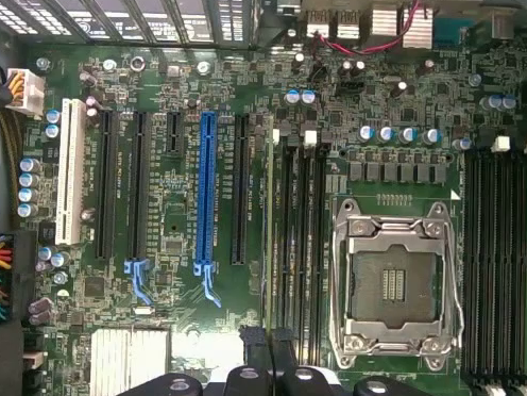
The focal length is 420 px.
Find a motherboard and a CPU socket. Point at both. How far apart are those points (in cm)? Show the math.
Motherboard: at (222, 191), depth ≈ 25.9 cm
CPU socket: at (394, 302), depth ≈ 25.4 cm
Difference across the image ≈ 12.5 cm
Depth difference = 25.9 - 25.4 = 0.5 cm
Straight-line distance = sqrt(difference across the image^2 + depth difference^2) = sqrt(12.5^2 + 0.5^2) = 12.5 cm
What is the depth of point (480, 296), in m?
0.26
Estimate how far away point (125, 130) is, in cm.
25.9
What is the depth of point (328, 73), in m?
0.26
